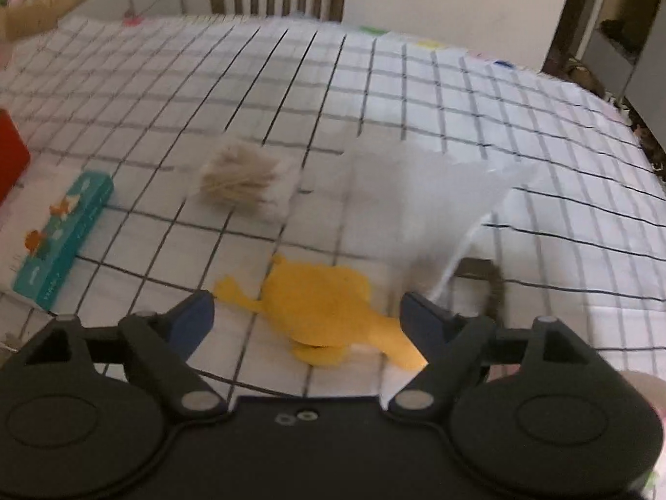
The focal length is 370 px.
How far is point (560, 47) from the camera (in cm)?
213.0
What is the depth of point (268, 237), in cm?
23.5
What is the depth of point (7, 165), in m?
0.25
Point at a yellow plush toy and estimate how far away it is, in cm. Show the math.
Position in the image: (318, 305)
Edges: (296, 356), (358, 273)
Apparent size = √((358 - 296)² + (356 - 273)²) = 104 px
Physical size ≈ 5.7 cm
Depth = focal length × physical size / apparent size = 370 × 5.7 / 104 = 20.3 cm
